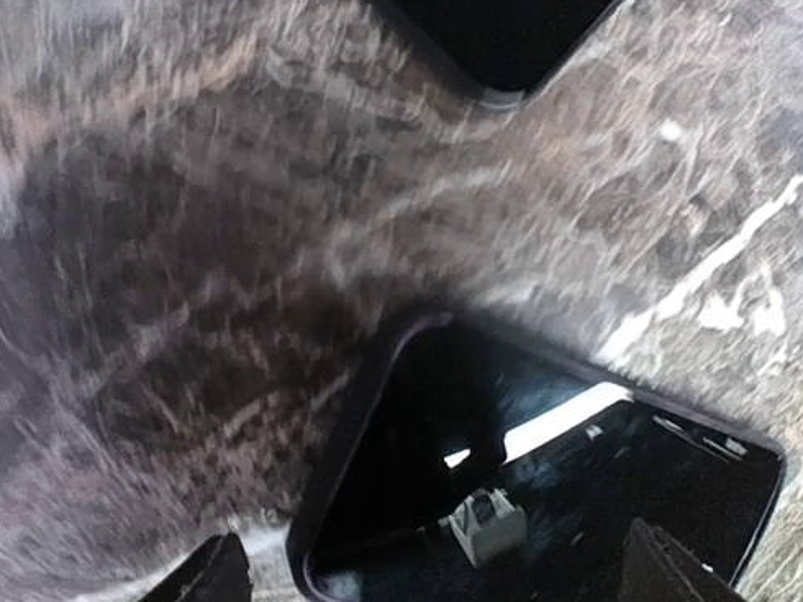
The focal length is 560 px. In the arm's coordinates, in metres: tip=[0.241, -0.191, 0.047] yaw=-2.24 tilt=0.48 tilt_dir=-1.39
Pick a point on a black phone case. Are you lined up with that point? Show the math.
Black phone case: at (362, 392)
Where the gripper would land: (396, 503)
Error right in the image ≈ -0.005 m
Error up in the image ≈ 0.026 m
Image right, in the arm's axes = (cos(yaw), sin(yaw)) = (cos(-2.24), sin(-2.24)) = (-0.620, -0.784)
Image up, in the arm's axes = (-sin(yaw), cos(yaw)) = (0.784, -0.620)
Move = error right × image right + error up × image up = -0.005 × (-0.620, -0.784) + 0.026 × (0.784, -0.620) = (0.023, -0.012) m
Goal = tip + move = (0.241, -0.191) + (0.023, -0.012) = (0.264, -0.203) m
Length of the move = √(0.023² + (-0.012)²) = 0.026 m
Lined up (within 0.02 m)? 0.026 ≥ 0.02, so no
